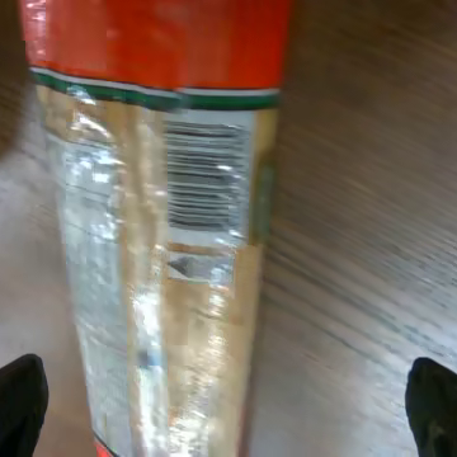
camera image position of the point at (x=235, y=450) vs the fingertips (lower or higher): lower
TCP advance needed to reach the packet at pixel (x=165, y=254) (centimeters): 5
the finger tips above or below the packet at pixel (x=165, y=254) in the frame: below
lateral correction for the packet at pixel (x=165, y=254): left
